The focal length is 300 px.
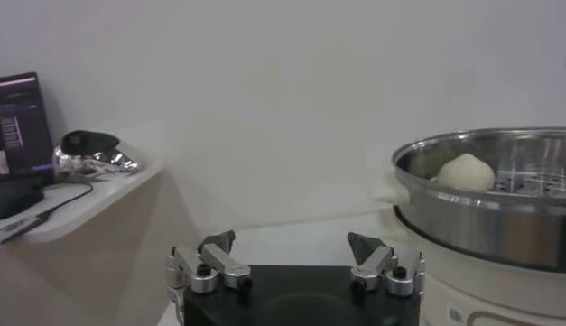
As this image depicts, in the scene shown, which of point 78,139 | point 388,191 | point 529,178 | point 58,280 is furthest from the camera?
point 58,280

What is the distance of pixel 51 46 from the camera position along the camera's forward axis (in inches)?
26.16

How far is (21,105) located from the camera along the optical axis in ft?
2.191

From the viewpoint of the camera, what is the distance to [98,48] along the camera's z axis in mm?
662

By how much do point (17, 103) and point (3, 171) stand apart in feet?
0.546

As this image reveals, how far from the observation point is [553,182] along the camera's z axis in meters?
0.439

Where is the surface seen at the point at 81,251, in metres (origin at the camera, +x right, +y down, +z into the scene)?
(-0.540, 0.237, 0.783)

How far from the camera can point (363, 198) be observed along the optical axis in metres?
0.730

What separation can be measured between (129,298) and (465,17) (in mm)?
1080

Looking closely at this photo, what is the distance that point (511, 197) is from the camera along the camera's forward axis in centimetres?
26.6

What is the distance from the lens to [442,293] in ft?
1.113

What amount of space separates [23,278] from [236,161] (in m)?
0.698

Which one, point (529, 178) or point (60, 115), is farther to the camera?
point (60, 115)

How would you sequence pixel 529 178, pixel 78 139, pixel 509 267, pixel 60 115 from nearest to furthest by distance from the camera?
pixel 509 267 < pixel 529 178 < pixel 78 139 < pixel 60 115

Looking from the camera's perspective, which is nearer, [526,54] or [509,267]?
[509,267]

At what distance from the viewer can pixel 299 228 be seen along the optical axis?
720mm

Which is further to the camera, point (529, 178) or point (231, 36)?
point (231, 36)

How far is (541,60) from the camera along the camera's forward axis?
646 mm

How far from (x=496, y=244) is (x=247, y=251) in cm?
49.2

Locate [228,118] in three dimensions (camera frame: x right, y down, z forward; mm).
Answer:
(-125, -102, 691)

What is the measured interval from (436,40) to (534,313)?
55.3cm

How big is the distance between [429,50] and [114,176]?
727 mm

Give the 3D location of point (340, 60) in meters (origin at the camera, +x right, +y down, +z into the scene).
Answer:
(0.126, -0.225, 0.656)
